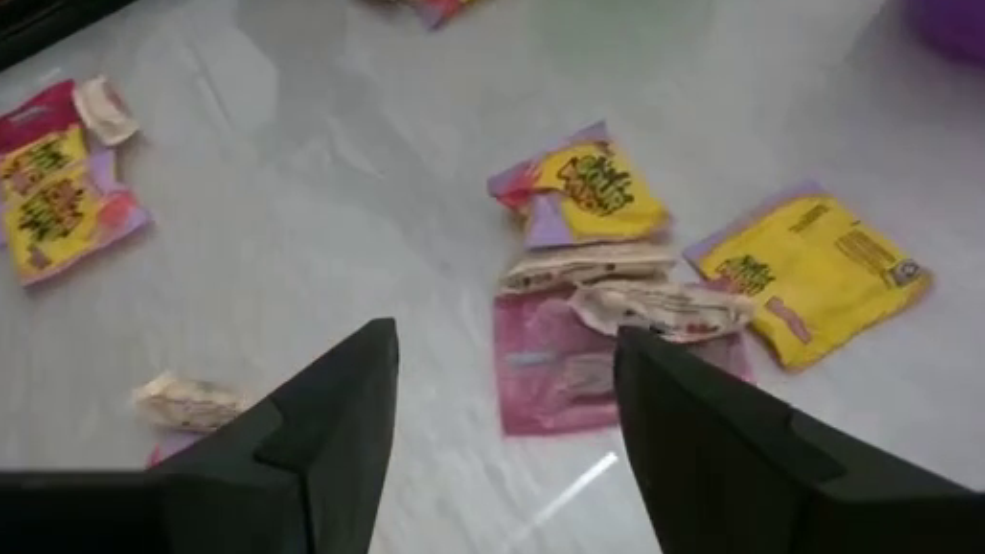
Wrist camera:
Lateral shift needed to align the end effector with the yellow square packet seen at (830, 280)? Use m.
Right 0.162 m.
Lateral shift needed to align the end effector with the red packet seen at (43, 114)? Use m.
Left 0.292 m.
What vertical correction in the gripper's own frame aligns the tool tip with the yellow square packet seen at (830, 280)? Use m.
Down 0.062 m.
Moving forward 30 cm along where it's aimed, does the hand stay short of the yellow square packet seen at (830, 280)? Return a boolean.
False
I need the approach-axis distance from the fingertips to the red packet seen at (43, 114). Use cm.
33.0 cm.
